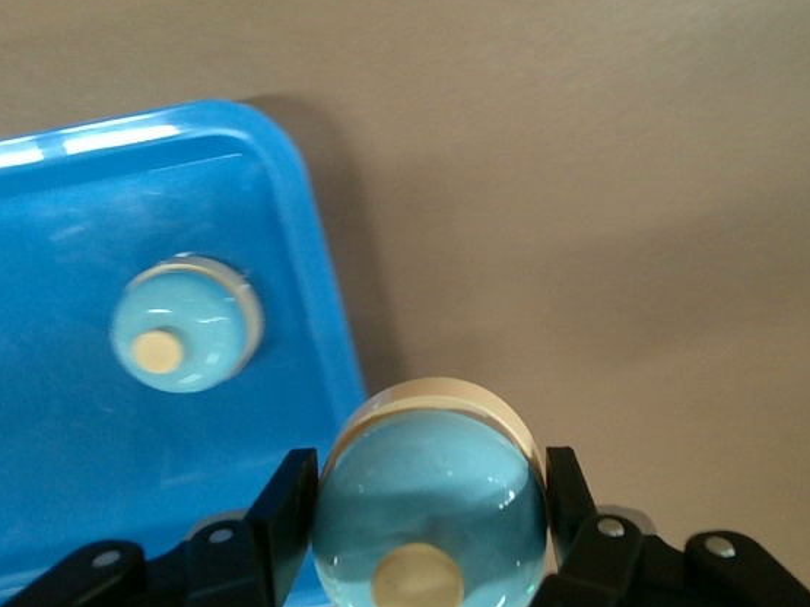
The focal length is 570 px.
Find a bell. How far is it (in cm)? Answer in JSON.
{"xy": [429, 517], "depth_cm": 12.0}
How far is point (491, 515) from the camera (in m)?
0.123
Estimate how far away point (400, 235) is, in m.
0.275
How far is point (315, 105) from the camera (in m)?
0.257
